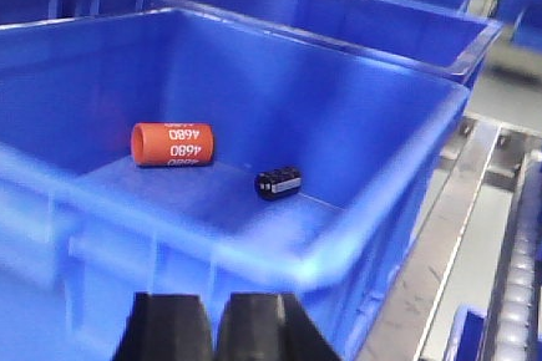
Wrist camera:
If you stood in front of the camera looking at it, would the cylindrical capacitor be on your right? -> yes
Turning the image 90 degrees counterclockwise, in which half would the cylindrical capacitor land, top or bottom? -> bottom
